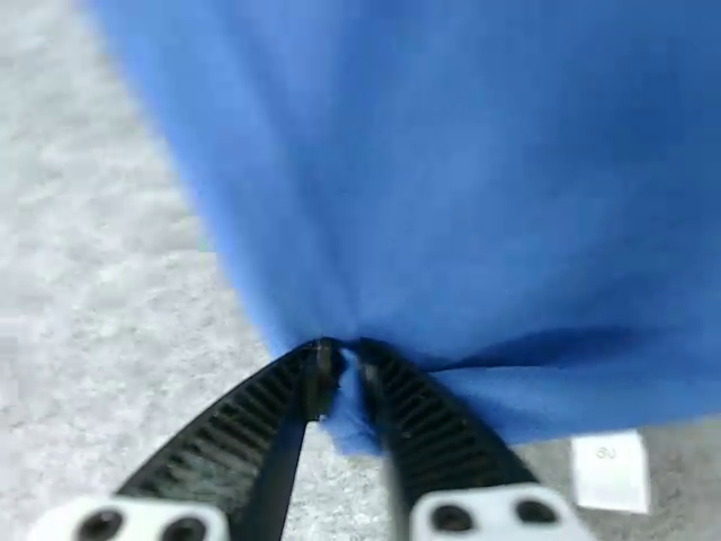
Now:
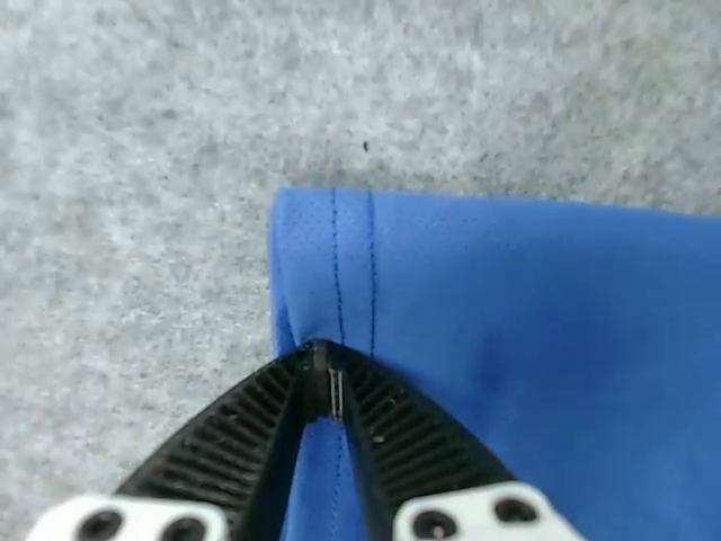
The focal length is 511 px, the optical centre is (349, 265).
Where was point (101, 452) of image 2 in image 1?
[40, 248]
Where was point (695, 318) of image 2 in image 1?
out of view
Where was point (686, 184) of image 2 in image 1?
out of view
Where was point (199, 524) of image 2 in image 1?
on the gripper
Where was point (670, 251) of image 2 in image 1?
out of view
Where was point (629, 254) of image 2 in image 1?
out of view
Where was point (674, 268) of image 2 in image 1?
out of view
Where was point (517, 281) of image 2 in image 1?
out of view
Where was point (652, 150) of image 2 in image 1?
out of view
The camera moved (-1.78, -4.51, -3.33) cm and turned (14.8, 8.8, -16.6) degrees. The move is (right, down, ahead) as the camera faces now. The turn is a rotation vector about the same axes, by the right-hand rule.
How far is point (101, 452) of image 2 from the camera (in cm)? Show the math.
Match in image 1: (40, 248)
Lens distortion: small
Corrected for the turn = (40, 248) rotated by (-14.8, -8.8, 16.6) degrees = (-78, 274)
Shift in x = -78 - 101 = -179 px
Pixels from centre = -78 - 349 = -427 px
Depth = (focal length × move right - pixels from centre × move ahead) / shift = (511 × (-1.78) - (-427) × (-3.33)) / (-179) = (-909.58 - 1421.91) / (-179) = -2331.49 / (-179) = 13.0 cm
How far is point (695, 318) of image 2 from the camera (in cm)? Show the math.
Match in image 1: out of view, so can't triangulate
Depth by eye ≈ 11.8 cm
